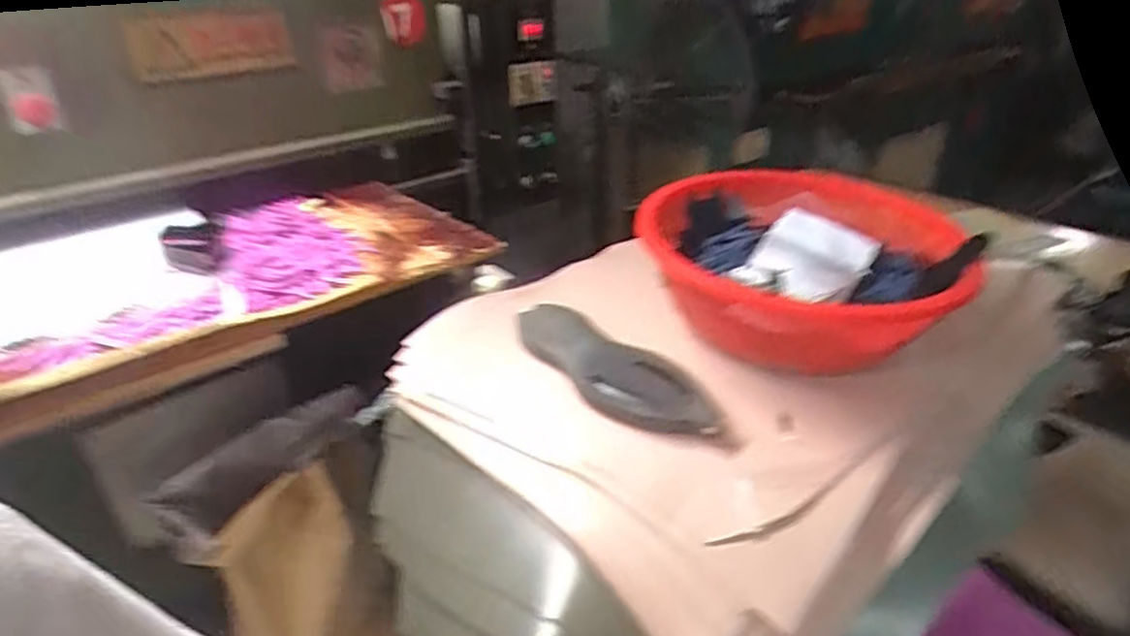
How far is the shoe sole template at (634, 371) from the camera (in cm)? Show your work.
Edges: (516, 319), (725, 430)
True span: about 28.6 cm
Span in pixels = sqrt((725 - 516)^2 + (430 - 319)^2) = 237 px
Focal length: about 670 px
Depth = focal length * true span / span in pixels = 670 * 28.6 / 237 = 80.9 cm
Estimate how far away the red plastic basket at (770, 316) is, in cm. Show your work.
Edges: (632, 228), (985, 279)
True span: about 45.3 cm
Span in pixels = sqrt((985 - 632)^2 + (279 - 228)^2) = 357 px
Depth = focal length * true span / span in pixels = 670 * 45.3 / 357 = 85.0 cm
